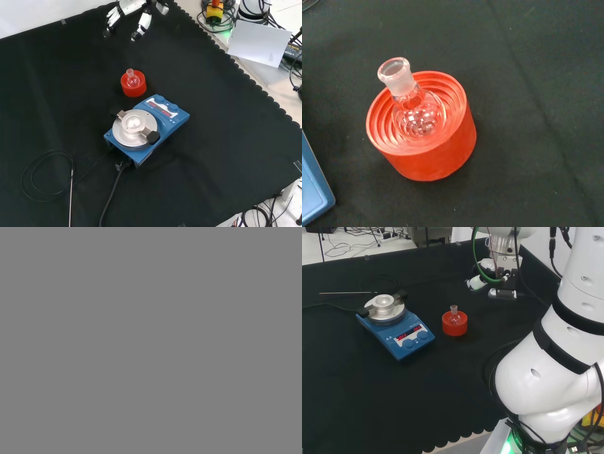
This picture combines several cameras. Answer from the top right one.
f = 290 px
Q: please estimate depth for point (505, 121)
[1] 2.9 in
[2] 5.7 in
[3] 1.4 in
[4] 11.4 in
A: [4] 11.4 in
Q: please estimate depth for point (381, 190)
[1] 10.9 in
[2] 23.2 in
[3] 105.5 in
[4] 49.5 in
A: [1] 10.9 in
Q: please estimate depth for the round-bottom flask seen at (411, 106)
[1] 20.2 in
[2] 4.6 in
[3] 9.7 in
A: [3] 9.7 in
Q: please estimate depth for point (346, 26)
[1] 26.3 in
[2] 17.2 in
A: [2] 17.2 in
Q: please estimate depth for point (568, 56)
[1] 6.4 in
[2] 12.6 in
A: [2] 12.6 in
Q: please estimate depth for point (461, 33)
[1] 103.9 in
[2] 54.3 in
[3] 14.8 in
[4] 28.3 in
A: [3] 14.8 in
